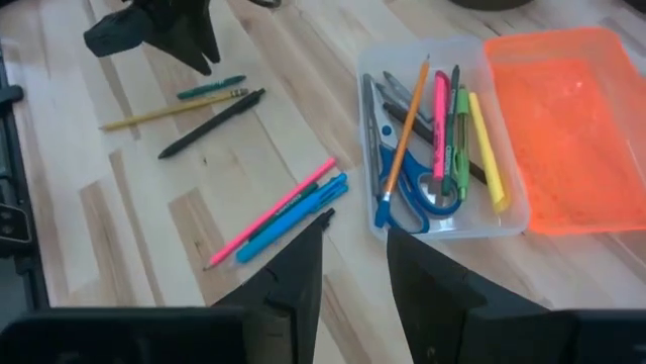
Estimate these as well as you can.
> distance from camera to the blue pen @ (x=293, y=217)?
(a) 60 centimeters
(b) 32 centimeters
b
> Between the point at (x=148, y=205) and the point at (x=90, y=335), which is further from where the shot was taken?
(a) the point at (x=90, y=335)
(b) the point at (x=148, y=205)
b
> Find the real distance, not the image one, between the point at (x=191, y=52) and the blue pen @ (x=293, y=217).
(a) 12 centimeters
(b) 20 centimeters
b
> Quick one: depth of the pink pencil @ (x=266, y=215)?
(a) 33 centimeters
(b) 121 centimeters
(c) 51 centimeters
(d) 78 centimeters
a
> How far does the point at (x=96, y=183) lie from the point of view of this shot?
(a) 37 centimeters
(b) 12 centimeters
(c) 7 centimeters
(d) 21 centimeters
a
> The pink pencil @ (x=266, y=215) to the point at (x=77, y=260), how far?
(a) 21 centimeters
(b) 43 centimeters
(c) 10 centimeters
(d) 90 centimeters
a
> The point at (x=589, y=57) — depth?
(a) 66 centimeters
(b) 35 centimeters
b
